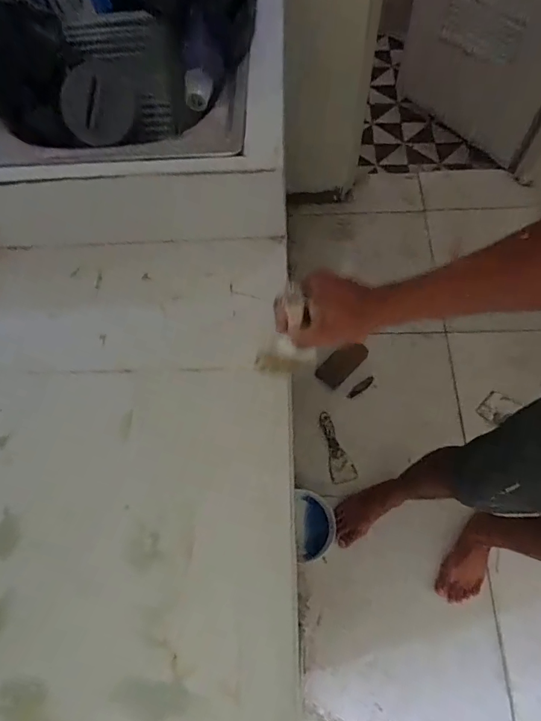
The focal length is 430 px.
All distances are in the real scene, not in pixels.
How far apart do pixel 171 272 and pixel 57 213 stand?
0.214m

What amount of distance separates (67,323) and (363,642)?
0.996 metres

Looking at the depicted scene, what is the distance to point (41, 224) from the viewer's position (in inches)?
26.59

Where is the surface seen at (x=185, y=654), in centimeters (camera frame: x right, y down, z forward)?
(-9.3, 32.4, 46.9)

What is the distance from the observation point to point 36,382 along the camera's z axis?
0.583 m

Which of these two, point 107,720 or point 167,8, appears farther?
point 167,8

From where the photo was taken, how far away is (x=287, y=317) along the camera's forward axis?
0.474 meters

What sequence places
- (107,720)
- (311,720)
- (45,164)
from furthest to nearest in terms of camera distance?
(311,720) > (45,164) > (107,720)

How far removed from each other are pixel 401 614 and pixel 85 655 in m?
0.853

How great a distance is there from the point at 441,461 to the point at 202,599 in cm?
52.2

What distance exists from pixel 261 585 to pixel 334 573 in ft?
2.007

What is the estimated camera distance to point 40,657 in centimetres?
45.1

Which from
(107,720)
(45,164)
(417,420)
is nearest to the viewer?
(107,720)

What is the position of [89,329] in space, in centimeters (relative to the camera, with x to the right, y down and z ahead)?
(-26.2, -4.5, 61.6)

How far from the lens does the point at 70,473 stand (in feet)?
1.837

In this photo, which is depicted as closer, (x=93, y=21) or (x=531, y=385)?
(x=93, y=21)

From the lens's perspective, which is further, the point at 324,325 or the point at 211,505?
the point at 211,505

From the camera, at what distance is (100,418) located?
60.1 cm

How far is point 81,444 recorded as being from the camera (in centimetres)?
58.1

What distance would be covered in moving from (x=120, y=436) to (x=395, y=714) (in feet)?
3.055

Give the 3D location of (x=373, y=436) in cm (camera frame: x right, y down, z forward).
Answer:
(29.3, 21.8, 121.4)

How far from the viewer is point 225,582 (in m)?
0.547

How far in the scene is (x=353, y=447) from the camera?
1204 millimetres
